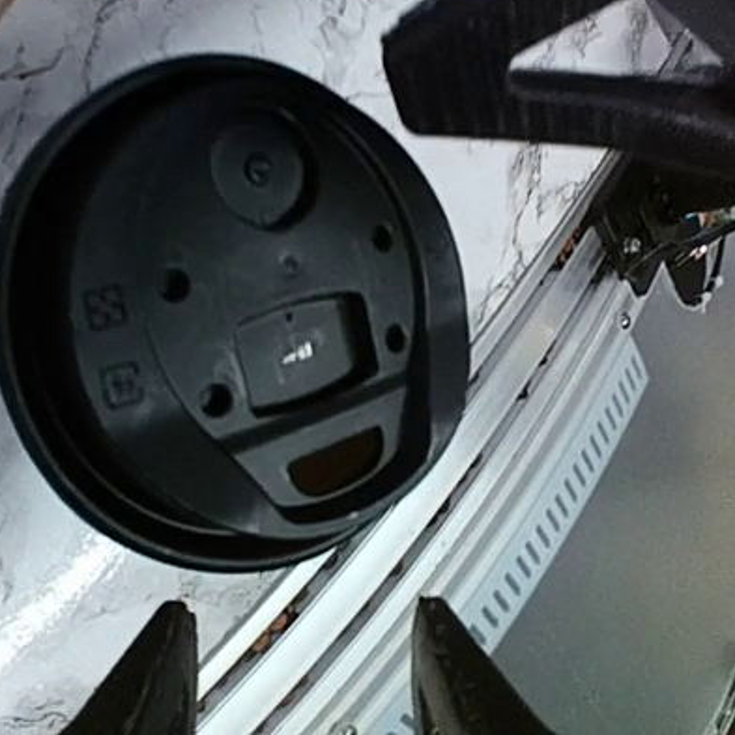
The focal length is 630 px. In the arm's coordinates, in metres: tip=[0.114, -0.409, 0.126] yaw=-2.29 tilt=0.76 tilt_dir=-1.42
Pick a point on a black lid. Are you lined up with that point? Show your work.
Black lid: pixel (225, 303)
Spot straight below the gripper: (118, 504)
Gap right in the picture ≈ -0.015 m (as if seen from straight overhead; perspective puts the point's pixel right of the landing spot)
Gap up in the picture ≈ 0.051 m
Picture right, in the arm's axes = (cos(yaw), sin(yaw)) = (cos(-2.29), sin(-2.29)) = (-0.659, -0.752)
Picture up, in the arm's axes = (-sin(yaw), cos(yaw)) = (0.752, -0.659)
Move = gap right × picture right + gap up × picture up = -0.015 × (-0.659, -0.752) + 0.051 × (0.752, -0.659) = (0.048, -0.022) m
Goal = tip + move = (0.114, -0.409) + (0.048, -0.022) = (0.162, -0.431) m
Length of the move = √(0.048² + (-0.022)²) = 0.053 m
Lined up (within 0.02 m)? 0.053 ≥ 0.02, so no
